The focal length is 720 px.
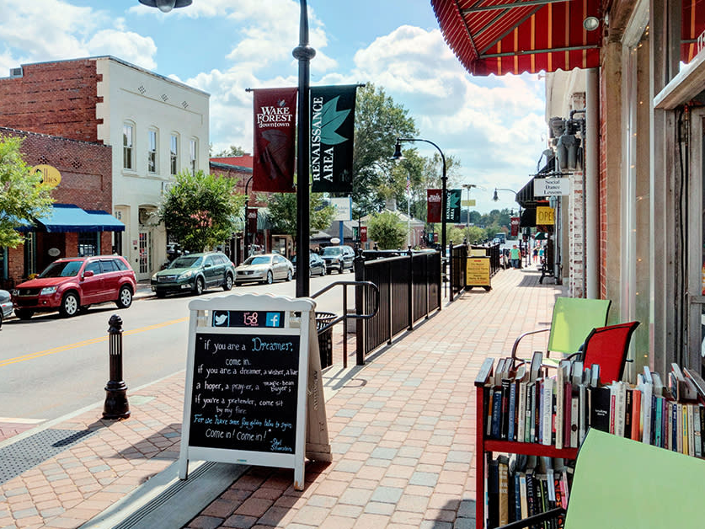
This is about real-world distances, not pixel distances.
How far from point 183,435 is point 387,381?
3541 millimetres

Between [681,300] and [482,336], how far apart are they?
7094mm

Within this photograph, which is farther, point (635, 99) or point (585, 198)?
point (585, 198)

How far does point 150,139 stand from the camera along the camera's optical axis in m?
30.1

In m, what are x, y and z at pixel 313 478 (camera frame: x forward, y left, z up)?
(4.98, 0.27, -1.49)

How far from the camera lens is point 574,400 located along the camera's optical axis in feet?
11.0

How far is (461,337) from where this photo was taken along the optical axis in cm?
1188

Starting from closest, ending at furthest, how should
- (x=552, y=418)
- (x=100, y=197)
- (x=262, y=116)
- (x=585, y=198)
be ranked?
(x=552, y=418) < (x=262, y=116) < (x=585, y=198) < (x=100, y=197)

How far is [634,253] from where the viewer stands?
5.76m

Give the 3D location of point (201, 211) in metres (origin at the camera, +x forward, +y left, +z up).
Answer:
(28.99, 6.16, 2.19)

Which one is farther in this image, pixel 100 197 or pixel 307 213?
pixel 100 197

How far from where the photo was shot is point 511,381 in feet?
11.5

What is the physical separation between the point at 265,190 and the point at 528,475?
4.38 metres

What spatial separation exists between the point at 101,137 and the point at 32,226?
8.02 metres

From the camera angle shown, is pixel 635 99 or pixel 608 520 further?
pixel 635 99

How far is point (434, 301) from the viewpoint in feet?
51.6

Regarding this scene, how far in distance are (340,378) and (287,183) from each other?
2546 mm

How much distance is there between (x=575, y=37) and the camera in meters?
7.77

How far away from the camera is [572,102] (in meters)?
17.9

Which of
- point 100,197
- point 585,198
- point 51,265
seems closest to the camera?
point 585,198

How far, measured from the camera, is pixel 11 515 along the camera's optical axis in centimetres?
448

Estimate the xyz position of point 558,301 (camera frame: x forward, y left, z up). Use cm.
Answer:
(733, -203, -36)

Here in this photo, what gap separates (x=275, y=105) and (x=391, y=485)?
3956 mm
